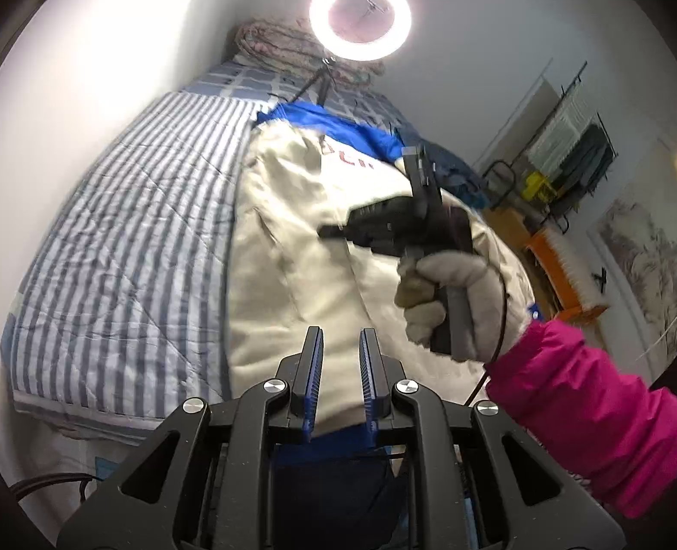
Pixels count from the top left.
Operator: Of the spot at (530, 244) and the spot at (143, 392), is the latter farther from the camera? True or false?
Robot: false
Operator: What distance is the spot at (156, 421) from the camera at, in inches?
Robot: 6.4 in or so.
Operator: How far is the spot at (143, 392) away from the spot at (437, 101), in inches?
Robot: Looks like 92.1 in.
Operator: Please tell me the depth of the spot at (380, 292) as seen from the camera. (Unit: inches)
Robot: About 13.9 in.
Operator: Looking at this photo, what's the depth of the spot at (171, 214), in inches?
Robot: 11.5 in.
